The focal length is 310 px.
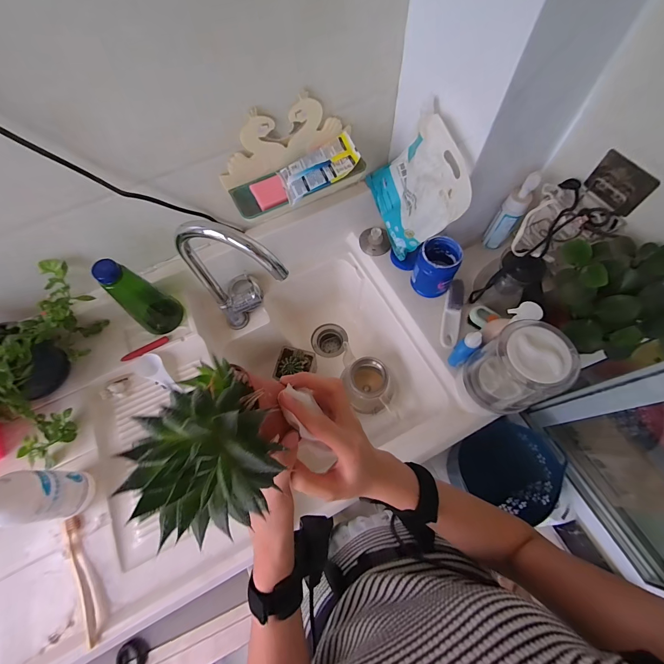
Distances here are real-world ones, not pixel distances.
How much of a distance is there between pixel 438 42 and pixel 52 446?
96.5 centimetres

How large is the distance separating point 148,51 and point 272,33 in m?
0.176

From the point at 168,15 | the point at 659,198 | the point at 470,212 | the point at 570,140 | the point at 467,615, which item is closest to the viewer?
the point at 467,615

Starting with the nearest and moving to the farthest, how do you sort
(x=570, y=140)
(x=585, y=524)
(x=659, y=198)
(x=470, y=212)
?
(x=659, y=198) → (x=570, y=140) → (x=470, y=212) → (x=585, y=524)

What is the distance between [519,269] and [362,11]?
514 mm

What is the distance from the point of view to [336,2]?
44.9 cm

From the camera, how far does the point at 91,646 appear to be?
45.1 cm

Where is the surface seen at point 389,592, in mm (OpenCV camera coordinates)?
(63, 283, 337)

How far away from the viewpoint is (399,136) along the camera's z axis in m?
0.677

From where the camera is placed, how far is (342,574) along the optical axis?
41.9 centimetres

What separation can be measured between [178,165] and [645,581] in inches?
73.33

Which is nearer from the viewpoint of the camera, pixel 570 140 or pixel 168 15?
pixel 168 15

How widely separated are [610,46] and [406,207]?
0.376 m

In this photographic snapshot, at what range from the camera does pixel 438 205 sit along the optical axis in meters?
0.607

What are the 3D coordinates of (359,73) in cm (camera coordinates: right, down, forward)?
(5.0, -46.6, 55.9)

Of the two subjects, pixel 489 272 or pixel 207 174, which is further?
pixel 489 272

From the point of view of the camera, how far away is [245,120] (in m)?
0.520

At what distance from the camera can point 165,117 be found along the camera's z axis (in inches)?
18.91

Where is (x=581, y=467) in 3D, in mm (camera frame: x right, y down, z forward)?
(973, 528, 1211)

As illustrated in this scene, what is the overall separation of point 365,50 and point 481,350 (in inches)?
22.18

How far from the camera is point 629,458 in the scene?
1.193 metres

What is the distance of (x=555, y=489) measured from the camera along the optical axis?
1.129 metres

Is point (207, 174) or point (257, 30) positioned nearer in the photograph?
point (257, 30)
